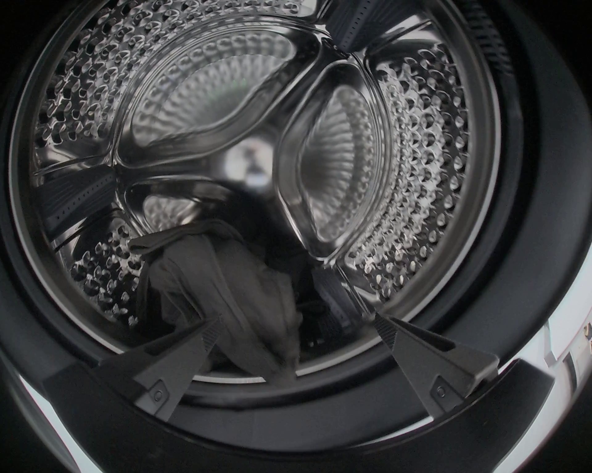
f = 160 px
Input: Nearer to camera: the spot at [364, 349], or the steel drum at [394, 155]?
Output: The spot at [364, 349]
Input: in the picture how much farther away the spot at [256, 210] is than the spot at [373, 363]
Output: 0.144 meters
Input: distance camera the spot at [385, 195]
Output: 0.258 meters
Input: Which of the two, the spot at [434, 205] or the spot at [333, 143], is further from the camera?
Output: The spot at [333, 143]
Input: is the spot at [235, 134] further away than 0.44 meters from cam
Answer yes or no.
Output: No
Input: I'd like to know the distance between the steel drum at [394, 155] and the spot at [373, 363].
Output: 0.286 meters
